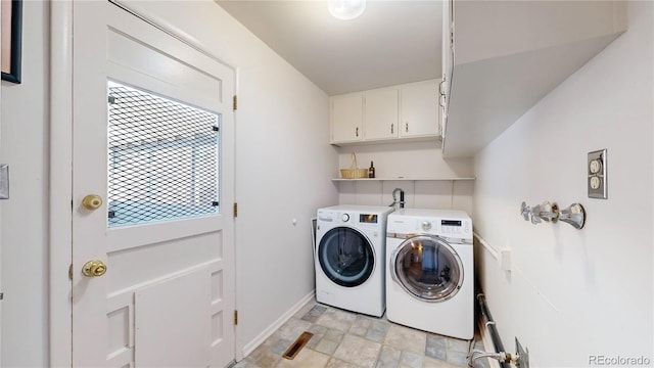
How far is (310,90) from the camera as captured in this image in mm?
2617

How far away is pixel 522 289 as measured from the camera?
113 centimetres

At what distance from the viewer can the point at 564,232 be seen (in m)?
0.77

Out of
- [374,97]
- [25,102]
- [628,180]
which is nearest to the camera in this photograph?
[628,180]

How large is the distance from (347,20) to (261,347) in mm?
2394

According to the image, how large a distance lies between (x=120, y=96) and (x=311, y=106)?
177 centimetres

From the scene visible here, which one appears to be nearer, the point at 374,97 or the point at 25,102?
the point at 25,102

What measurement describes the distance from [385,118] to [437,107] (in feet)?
1.78

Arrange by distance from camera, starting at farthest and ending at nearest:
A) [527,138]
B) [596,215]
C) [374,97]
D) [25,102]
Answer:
1. [374,97]
2. [527,138]
3. [25,102]
4. [596,215]

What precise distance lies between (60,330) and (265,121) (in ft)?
5.11

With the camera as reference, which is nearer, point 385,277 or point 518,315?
point 518,315

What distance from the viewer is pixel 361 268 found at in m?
2.30

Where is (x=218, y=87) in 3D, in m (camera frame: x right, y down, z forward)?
(-0.69, -0.62, 1.56)

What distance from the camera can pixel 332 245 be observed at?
2434 mm

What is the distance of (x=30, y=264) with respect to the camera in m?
0.85

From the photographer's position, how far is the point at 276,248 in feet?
6.75

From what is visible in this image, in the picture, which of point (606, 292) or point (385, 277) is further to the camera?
point (385, 277)

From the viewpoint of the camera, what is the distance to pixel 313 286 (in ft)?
8.61

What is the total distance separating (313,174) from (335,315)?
1.40 metres

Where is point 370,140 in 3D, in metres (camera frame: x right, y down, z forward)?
(0.51, -0.51, 2.88)

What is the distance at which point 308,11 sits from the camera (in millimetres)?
1569

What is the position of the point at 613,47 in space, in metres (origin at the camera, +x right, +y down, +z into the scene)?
(0.63, -0.30, 0.54)

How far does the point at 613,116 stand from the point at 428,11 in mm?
1381
